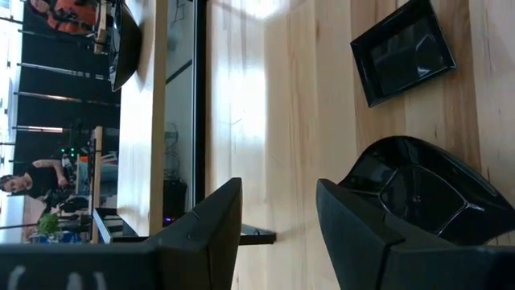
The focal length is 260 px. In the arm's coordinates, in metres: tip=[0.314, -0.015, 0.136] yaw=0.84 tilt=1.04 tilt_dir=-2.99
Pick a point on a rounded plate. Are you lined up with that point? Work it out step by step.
Rounded plate: pixel (418, 192)
Where the gripper would land, going straight down: (421, 199)
Error right in the picture ≈ 0.000 m
Error up in the picture ≈ 0.005 m
Picture right, in the arm's axes = (cos(yaw), sin(yaw)) = (cos(0.84), sin(0.84)) = (0.667, 0.745)
Picture up, in the arm's axes = (-sin(yaw), cos(yaw)) = (-0.745, 0.667)
Move = error right × picture right + error up × picture up = 0.000 × (0.667, 0.745) + 0.005 × (-0.745, 0.667) = (-0.004, 0.003) m
New position = tip + move = (0.314, -0.015) + (-0.004, 0.003) = (0.310, -0.012) m
Length of the move = √((-0.004)² + 0.003²) = 0.005 m
Lined up (within 0.02 m)? 0.005 < 0.02, so yes
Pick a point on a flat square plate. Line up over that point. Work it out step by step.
Flat square plate: pixel (397, 49)
Where the gripper would land, going straight down: (421, 199)
Error right in the picture ≈ 0.004 m
Error up in the picture ≈ 0.114 m
Picture right, in the arm's axes = (cos(yaw), sin(yaw)) = (cos(0.84), sin(0.84)) = (0.667, 0.745)
Picture up, in the arm's axes = (-sin(yaw), cos(yaw)) = (-0.745, 0.667)
Move = error right × picture right + error up × picture up = 0.004 × (0.667, 0.745) + 0.114 × (-0.745, 0.667) = (-0.082, 0.079) m
New position = tip + move = (0.314, -0.015) + (-0.082, 0.079) = (0.232, 0.064) m
Length of the move = √((-0.082)² + 0.079²) = 0.114 m
Lined up already (within 0.02 m)? 0.114 ≥ 0.02, so no
